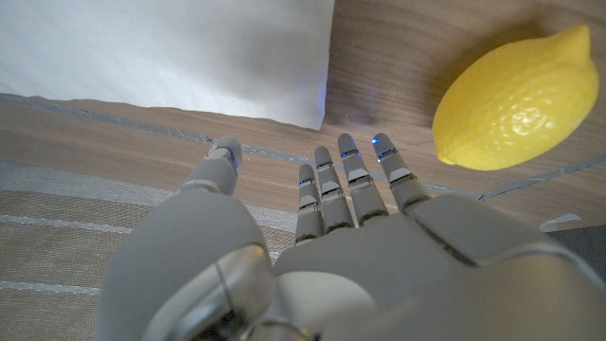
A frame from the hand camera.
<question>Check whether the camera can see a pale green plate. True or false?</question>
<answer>False.</answer>
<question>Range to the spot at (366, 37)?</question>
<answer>It's roughly 12.8 cm from the lens.</answer>
